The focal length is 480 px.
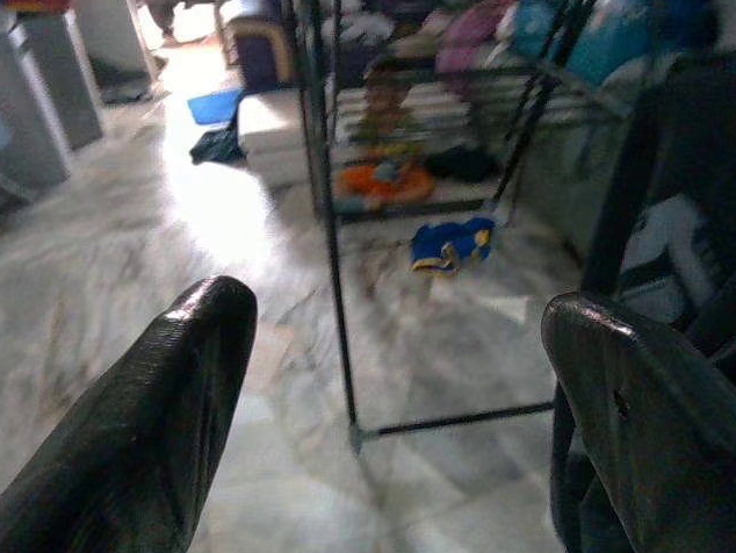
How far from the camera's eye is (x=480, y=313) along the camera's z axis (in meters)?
1.157

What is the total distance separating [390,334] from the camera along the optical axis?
3.664ft

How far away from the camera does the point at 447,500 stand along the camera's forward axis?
81.7cm

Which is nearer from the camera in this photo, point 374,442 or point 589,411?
point 589,411

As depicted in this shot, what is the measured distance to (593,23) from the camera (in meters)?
1.057

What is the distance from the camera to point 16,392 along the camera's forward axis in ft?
3.343

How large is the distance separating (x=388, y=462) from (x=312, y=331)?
1.232 ft

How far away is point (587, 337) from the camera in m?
0.085

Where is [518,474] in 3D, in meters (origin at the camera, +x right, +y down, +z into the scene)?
(0.270, 0.356, 0.845)

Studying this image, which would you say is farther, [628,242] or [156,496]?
[628,242]

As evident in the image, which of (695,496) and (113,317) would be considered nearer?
(695,496)

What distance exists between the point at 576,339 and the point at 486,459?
0.861 metres

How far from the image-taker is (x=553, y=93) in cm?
107.8

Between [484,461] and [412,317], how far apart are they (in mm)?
392

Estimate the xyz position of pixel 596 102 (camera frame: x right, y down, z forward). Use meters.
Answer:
(0.431, -0.329, 0.887)

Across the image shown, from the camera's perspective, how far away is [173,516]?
67 mm

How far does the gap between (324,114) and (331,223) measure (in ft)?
0.549

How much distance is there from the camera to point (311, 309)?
1.192 metres

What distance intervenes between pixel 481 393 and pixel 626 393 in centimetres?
94.9

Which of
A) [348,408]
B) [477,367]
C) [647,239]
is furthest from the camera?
[477,367]

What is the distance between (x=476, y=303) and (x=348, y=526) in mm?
607

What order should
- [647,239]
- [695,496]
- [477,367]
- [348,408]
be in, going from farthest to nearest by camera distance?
[477,367] → [348,408] → [647,239] → [695,496]

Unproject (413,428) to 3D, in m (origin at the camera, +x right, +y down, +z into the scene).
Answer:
(0.086, 0.287, 0.896)
